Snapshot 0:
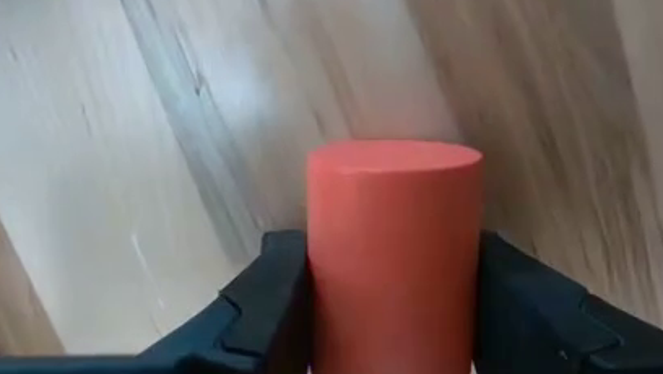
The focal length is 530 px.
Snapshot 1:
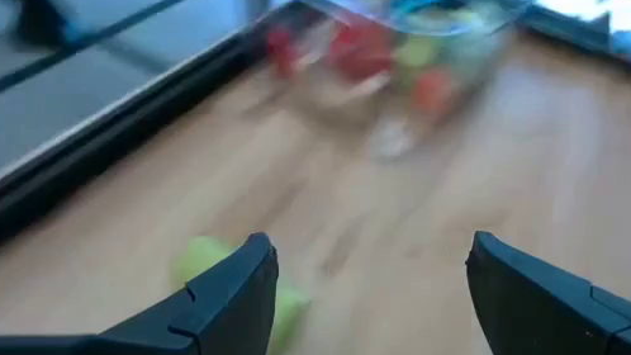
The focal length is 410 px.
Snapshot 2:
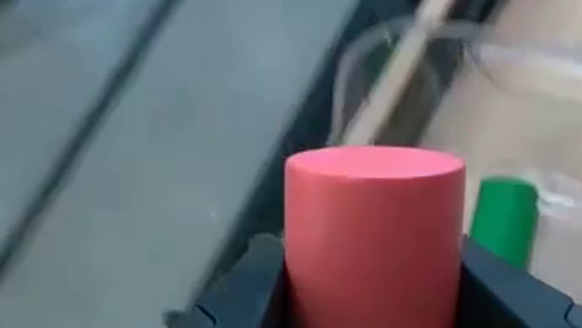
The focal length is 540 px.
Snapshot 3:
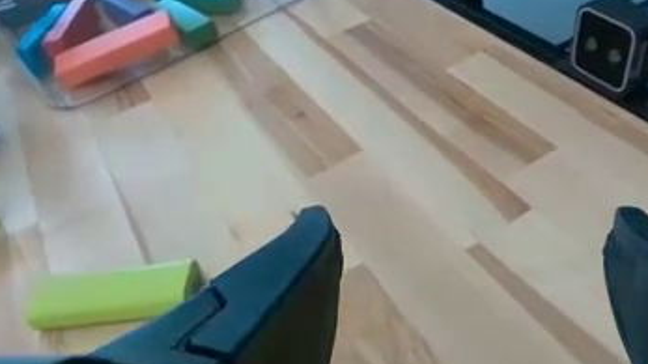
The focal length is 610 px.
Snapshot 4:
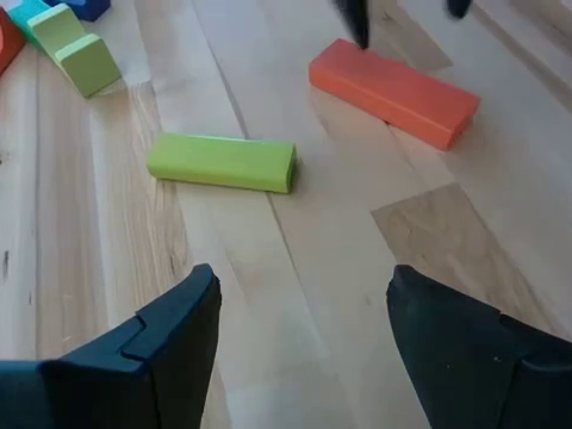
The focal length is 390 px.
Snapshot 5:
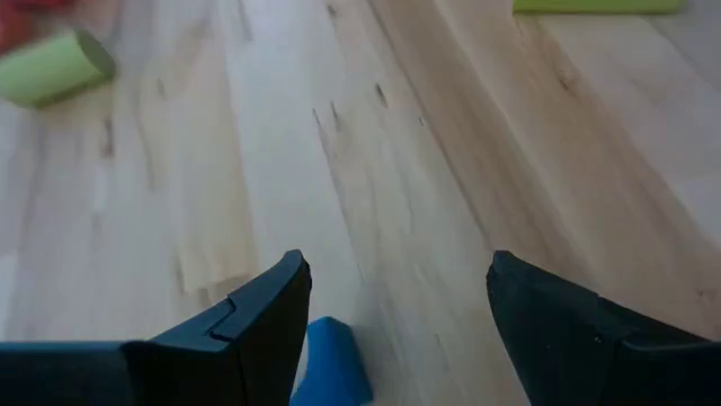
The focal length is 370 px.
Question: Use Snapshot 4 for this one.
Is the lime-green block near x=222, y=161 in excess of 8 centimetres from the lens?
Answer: yes

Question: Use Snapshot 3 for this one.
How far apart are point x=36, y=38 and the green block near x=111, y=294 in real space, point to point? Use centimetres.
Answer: 24

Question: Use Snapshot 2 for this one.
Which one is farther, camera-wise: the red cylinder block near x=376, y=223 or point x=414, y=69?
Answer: point x=414, y=69

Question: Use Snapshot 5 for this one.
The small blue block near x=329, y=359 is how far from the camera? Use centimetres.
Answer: 12

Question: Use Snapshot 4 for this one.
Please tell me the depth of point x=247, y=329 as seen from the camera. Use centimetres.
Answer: 16

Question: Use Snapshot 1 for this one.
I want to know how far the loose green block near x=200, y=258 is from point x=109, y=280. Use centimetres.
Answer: 4

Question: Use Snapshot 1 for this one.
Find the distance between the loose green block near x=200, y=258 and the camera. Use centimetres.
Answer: 20

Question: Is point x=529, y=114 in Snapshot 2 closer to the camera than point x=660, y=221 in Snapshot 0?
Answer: no

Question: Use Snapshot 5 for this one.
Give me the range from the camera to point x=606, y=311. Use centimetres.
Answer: 7

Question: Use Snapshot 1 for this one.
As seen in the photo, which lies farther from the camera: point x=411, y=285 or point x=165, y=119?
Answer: point x=165, y=119

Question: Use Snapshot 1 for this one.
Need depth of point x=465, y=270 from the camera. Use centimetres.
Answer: 22

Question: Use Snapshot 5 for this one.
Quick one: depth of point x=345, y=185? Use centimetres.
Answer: 18

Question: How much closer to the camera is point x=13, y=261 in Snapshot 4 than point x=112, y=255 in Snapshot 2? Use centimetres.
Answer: 130

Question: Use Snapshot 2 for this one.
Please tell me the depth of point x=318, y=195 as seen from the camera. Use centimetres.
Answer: 8

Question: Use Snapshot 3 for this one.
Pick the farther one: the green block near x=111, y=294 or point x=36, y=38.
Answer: point x=36, y=38

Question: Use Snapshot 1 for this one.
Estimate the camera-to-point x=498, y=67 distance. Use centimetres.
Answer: 36

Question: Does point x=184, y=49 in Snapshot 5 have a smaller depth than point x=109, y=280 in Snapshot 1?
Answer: no

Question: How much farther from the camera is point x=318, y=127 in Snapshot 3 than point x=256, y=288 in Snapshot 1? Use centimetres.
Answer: 30

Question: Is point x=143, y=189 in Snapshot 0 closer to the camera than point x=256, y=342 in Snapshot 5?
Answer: no

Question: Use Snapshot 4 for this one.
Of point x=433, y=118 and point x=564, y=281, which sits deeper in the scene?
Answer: point x=433, y=118

